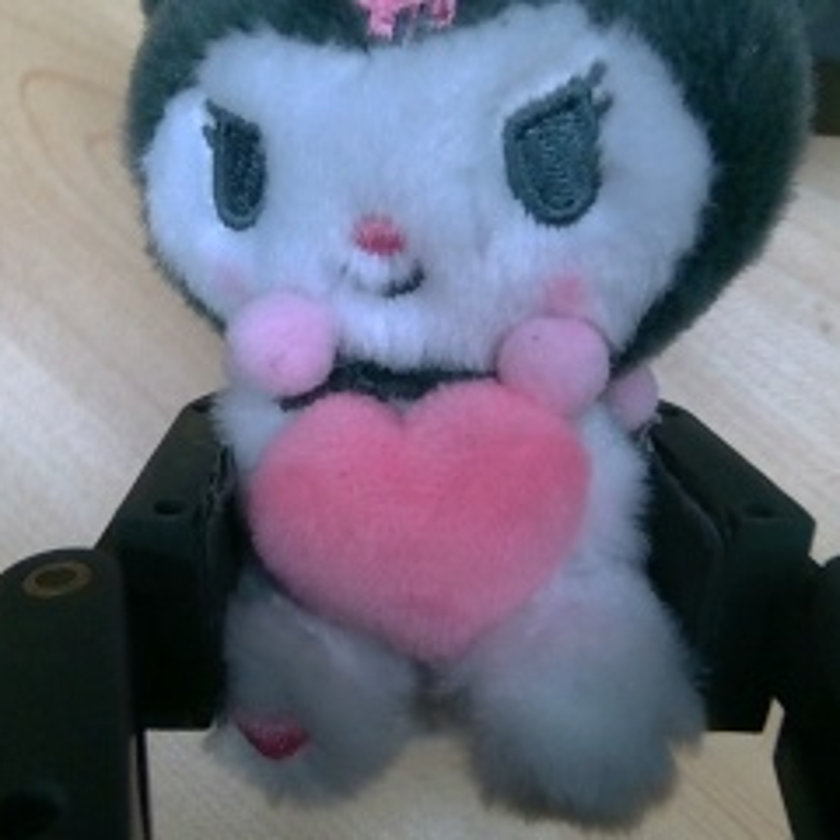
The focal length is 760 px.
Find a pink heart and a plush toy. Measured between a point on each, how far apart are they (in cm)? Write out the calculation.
Pink heart: pixel (414, 505), depth ≈ 7.4 cm
Plush toy: pixel (467, 183), depth ≈ 7.3 cm
Difference across the image ≈ 3.1 cm
Depth difference = 7.4 − 7.3 = 0.1 cm
Straight-line distance = √(difference across the image² + depth difference²) = √(3.1² + 0.1²) = 3.1 cm
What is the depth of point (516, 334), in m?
0.077
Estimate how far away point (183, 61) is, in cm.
7.5
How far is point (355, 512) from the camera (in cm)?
7.5
